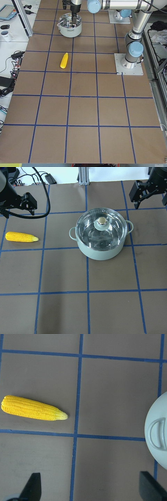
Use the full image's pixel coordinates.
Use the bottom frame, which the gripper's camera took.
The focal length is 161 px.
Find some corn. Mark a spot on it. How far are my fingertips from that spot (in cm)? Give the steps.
Where the fingertips would meet: pixel (88, 475), depth ≈ 16.0 cm
Corn: pixel (31, 407), depth ≈ 43.3 cm
Ahead = object depth - fingertip depth = 43.3 - 16.0 = 27.3 cm
Right of the fingertips ≈ -13.3 cm
Down from the fingertips ≈ -8.3 cm
Distance = sqrt(ahead^2 + right^2 + down^2) = sqrt(27.3^2 + (-13.3)^2 + (-8.3)^2) = 31.5 cm
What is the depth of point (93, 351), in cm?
48.5
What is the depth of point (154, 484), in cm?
12.0
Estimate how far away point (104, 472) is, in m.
0.469
